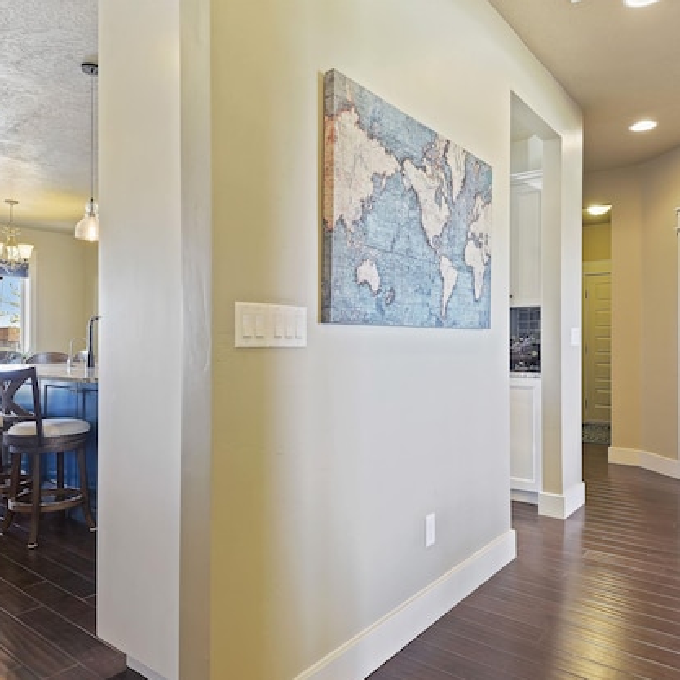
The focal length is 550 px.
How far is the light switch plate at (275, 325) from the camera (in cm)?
153.4
